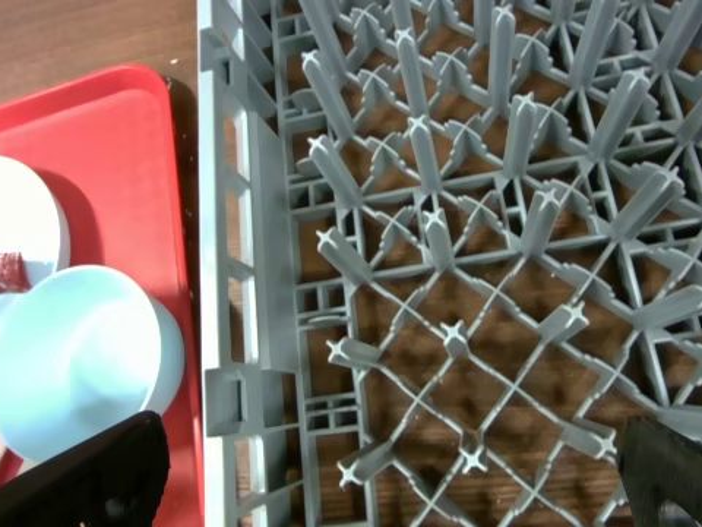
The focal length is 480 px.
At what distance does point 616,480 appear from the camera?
24.4 centimetres

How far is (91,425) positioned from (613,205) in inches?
14.34

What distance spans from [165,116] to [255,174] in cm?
13.7

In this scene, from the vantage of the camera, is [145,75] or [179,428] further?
[145,75]

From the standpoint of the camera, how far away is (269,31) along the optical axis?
0.366 meters

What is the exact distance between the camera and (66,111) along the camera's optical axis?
1.377 ft

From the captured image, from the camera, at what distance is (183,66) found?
405 mm

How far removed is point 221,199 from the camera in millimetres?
246

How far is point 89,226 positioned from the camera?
383mm

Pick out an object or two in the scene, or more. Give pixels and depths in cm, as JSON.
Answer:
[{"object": "light blue bowl", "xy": [76, 365], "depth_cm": 34.1}]

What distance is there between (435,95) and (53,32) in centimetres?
36.8

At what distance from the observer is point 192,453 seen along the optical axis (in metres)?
0.314

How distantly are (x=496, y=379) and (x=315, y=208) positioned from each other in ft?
0.520

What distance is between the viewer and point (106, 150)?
398mm

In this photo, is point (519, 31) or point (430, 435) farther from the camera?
point (519, 31)

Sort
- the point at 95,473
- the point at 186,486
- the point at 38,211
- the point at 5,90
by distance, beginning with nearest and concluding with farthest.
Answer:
1. the point at 95,473
2. the point at 186,486
3. the point at 38,211
4. the point at 5,90

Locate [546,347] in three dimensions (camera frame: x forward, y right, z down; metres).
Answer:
(0.271, 0.116, 0.050)

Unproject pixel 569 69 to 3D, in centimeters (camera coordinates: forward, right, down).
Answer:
(29.1, 14.0, -12.4)
